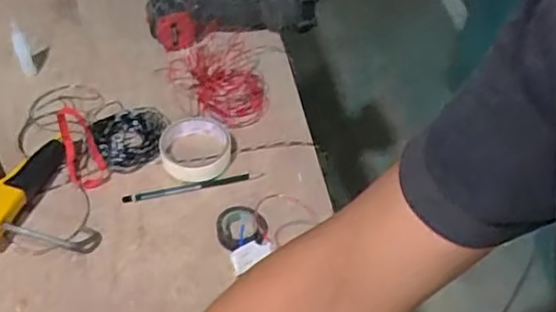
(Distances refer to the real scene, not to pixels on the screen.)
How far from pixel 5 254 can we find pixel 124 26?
40.0 centimetres

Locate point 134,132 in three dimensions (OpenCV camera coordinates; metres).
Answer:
(-0.182, -0.029, 0.804)

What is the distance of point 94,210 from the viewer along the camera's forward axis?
2.453ft

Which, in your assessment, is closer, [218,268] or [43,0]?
[218,268]

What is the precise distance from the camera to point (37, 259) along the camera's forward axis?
0.70 metres

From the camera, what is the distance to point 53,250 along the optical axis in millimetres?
703

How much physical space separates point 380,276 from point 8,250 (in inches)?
19.67

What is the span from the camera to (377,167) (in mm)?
2023

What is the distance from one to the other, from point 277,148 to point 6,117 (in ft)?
1.20

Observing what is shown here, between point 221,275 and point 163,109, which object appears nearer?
point 221,275

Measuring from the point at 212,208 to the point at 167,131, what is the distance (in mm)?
124

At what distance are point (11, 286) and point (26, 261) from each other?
0.111ft

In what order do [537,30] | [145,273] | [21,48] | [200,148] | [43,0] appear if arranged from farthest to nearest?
[43,0]
[21,48]
[200,148]
[145,273]
[537,30]

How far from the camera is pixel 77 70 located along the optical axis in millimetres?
889

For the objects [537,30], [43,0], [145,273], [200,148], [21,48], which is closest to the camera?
[537,30]

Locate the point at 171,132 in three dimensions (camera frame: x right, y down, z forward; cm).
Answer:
(-13.5, -2.9, 80.6)

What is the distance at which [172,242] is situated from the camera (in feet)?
2.38

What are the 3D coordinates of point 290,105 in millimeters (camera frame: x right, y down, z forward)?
(15, -67, 871)

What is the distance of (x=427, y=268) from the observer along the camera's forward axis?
0.35 meters

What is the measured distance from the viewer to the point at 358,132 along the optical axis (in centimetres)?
210.4

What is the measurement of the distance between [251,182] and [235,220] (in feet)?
0.20

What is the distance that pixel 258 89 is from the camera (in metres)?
0.87

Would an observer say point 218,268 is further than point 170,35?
No
